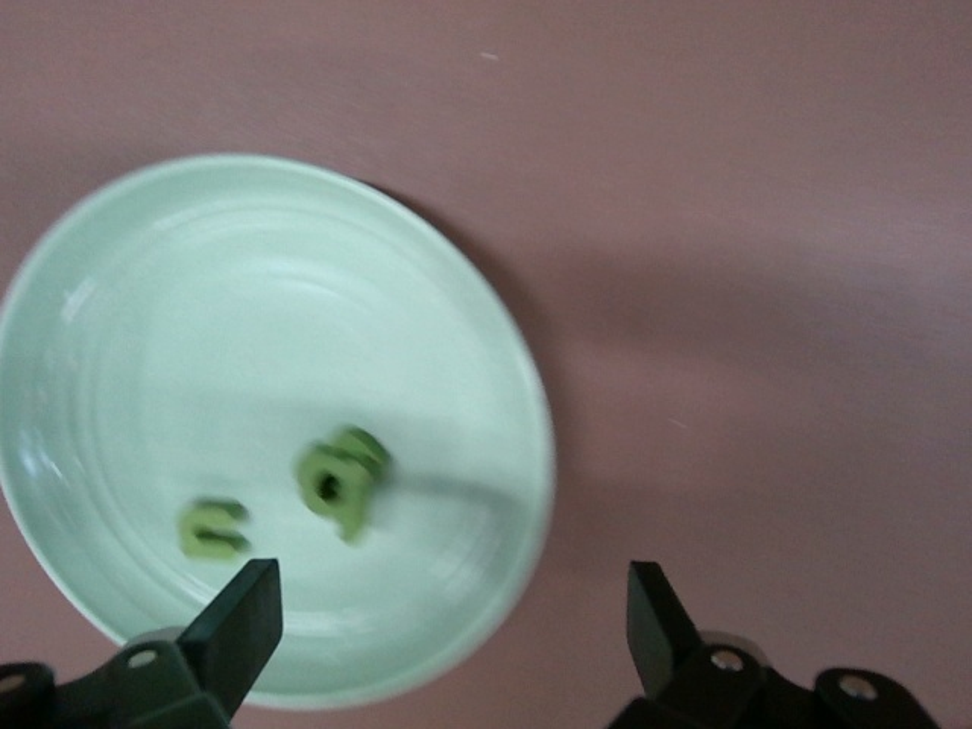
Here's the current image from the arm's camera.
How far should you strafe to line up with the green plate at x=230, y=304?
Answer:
Left by 3.3 in
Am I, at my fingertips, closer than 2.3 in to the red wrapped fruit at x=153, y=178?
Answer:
Not in view
